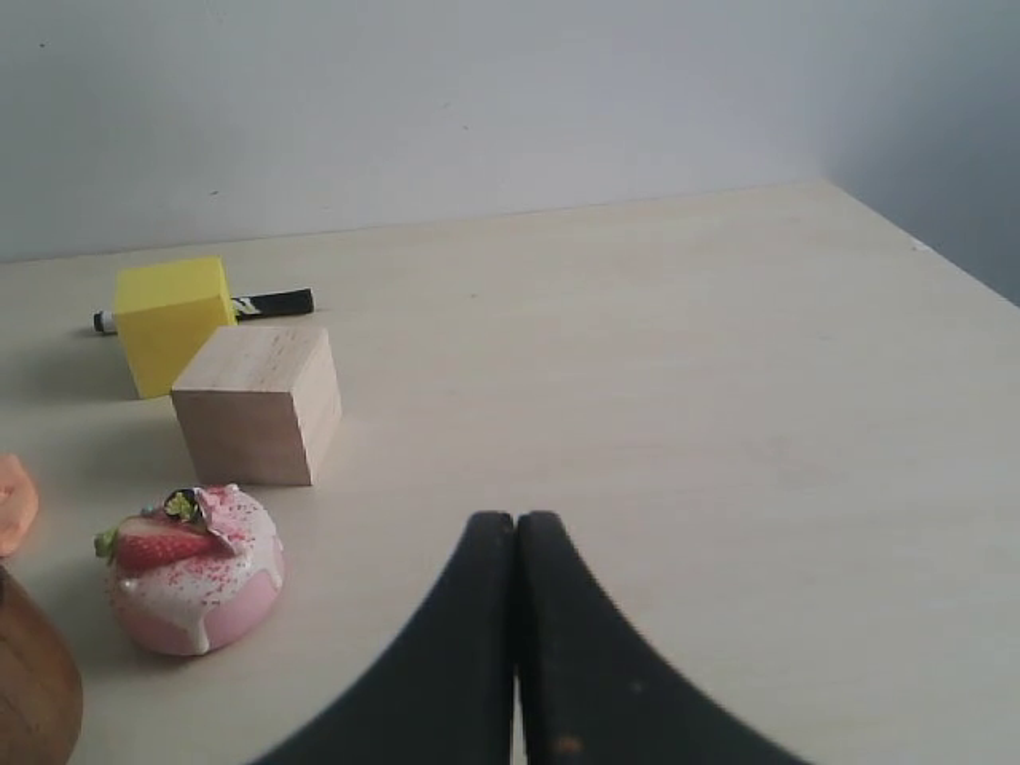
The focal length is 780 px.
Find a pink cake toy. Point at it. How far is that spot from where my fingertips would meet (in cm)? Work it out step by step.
Where the fingertips would meet: at (518, 571), depth ≈ 12.0 cm
Pink cake toy: at (196, 564), depth ≈ 30.2 cm
Ahead = object depth - fingertip depth = 30.2 - 12.0 = 18.2 cm
Right of the fingertips ≈ -12.0 cm
Down from the fingertips ≈ 4.8 cm
Straight-line distance = √(ahead² + right² + down²) = √(18.2² + (-12.0)² + 4.8²) = 22.3 cm
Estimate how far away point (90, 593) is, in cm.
34.6
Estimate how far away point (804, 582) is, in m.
0.336
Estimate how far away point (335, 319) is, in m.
0.550
